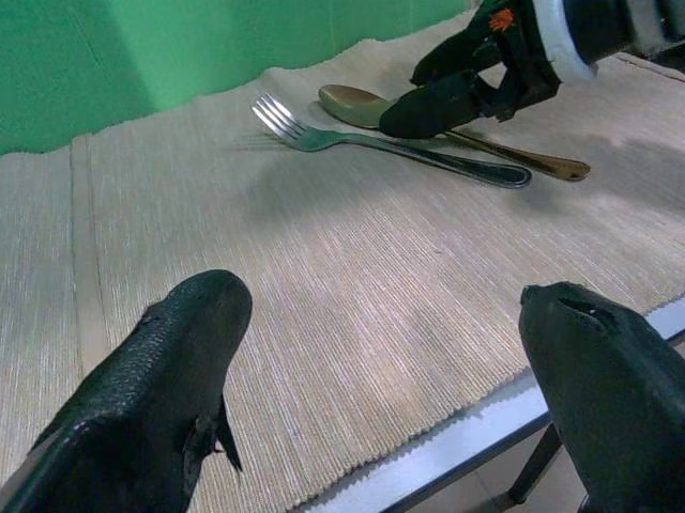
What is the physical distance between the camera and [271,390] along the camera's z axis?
0.568 feet

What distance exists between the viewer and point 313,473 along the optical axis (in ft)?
0.49

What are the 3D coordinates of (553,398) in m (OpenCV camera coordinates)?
(0.041, 0.028, 0.086)

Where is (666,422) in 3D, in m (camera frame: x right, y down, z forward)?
(0.044, 0.023, 0.059)

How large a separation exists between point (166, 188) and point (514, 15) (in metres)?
0.22

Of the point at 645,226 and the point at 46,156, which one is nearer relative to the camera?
the point at 645,226

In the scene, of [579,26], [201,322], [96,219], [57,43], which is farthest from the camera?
[57,43]

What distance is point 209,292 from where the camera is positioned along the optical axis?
0.09 metres

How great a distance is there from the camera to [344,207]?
0.24 meters

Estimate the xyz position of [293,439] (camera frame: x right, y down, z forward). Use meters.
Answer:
(-0.019, 0.068, 0.159)

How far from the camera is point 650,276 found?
0.19 m

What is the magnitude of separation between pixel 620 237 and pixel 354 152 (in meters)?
0.15

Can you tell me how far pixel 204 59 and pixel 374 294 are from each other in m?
0.25

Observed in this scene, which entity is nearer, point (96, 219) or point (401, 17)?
point (96, 219)

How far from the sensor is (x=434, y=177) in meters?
0.25

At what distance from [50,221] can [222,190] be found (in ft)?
0.35

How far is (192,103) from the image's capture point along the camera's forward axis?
0.34 m

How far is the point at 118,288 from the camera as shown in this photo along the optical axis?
0.22 metres

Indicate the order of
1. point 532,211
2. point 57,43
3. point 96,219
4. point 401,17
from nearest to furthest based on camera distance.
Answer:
point 532,211 < point 96,219 < point 57,43 < point 401,17

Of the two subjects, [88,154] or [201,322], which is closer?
[201,322]

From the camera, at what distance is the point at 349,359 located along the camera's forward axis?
0.18 m

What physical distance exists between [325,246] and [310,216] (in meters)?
0.03

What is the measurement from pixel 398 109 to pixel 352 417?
0.19m
